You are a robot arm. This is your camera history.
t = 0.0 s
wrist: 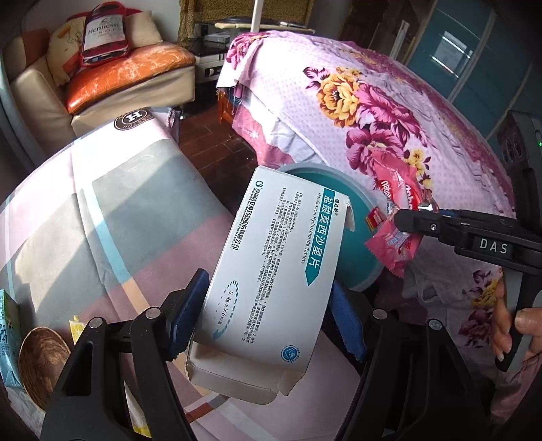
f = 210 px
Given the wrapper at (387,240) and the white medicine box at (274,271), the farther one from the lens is the wrapper.
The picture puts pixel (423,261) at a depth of 14 inches.
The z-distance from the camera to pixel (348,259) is 16 inches.
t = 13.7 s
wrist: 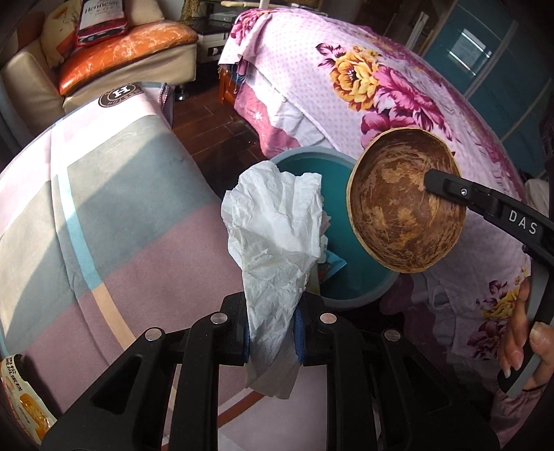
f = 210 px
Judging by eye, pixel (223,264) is 6 inches from the camera.
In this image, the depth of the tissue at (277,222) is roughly 4 inches.
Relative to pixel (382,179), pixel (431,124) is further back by 4 inches.
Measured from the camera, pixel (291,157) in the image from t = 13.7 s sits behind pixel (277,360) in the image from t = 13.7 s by 8 inches.
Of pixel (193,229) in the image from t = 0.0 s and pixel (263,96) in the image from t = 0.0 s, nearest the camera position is pixel (193,229) in the image from t = 0.0 s.
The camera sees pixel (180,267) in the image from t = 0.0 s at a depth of 7 inches.
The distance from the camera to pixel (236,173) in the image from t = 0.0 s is 35 inches.
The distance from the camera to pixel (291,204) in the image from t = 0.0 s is 5 inches.
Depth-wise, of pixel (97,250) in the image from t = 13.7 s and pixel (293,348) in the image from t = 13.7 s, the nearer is pixel (293,348) in the image from t = 13.7 s.
